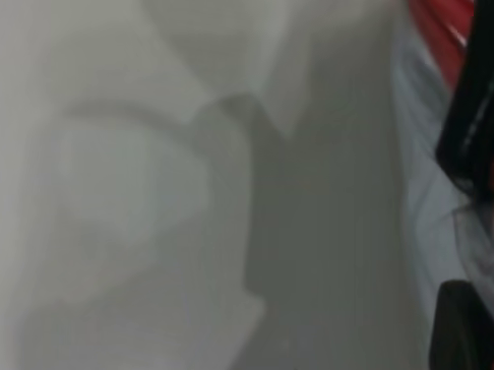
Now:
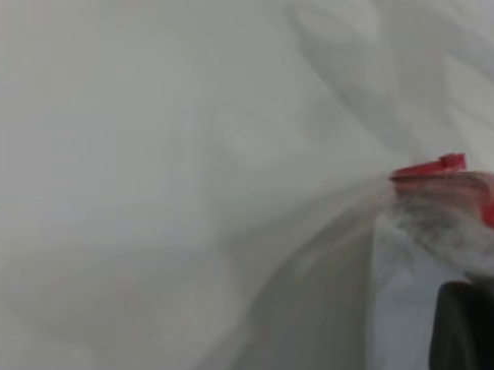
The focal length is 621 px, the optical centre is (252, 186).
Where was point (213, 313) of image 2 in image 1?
[126, 187]
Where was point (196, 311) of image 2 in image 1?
[102, 191]
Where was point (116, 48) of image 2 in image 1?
out of view
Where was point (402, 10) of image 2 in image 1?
out of view
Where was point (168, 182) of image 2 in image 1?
[28, 21]
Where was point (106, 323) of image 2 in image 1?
out of view
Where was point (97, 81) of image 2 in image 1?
out of view
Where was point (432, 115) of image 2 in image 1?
out of view
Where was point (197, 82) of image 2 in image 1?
out of view
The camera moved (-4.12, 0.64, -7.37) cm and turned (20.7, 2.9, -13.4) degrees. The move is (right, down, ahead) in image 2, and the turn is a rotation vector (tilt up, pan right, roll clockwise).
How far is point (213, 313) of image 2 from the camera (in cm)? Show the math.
Match in image 1: (126, 187)
Lens distortion: small
Corrected for the turn = (126, 187) rotated by (-20.7, -2.9, 13.4) degrees = (60, 384)
Disparity in x = 60 - 213 = -153 px
Pixels from centre = 60 - 252 = -192 px
Depth = (focal length × move right - pixels from centre × move ahead) / disparity = (621 × (-4.12) - (-192) × (-7.37)) / (-153) = (-2558.52 - 1415.04) / (-153) = -3973.56 / (-153) = 26.0 cm
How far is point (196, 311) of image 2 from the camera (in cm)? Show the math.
Match in image 1: (102, 191)
Lens distortion: small
Corrected for the turn = (102, 191) rotated by (-20.7, -2.9, 13.4) degrees = (34, 383)
Disparity in x = 34 - 196 = -162 px
Pixels from centre = 34 - 252 = -218 px
Depth = (focal length × move right - pixels from centre × move ahead) / disparity = (621 × (-4.12) - (-218) × (-7.37)) / (-162) = (-2558.52 - 1606.66) / (-162) = -4165.18 / (-162) = 25.7 cm
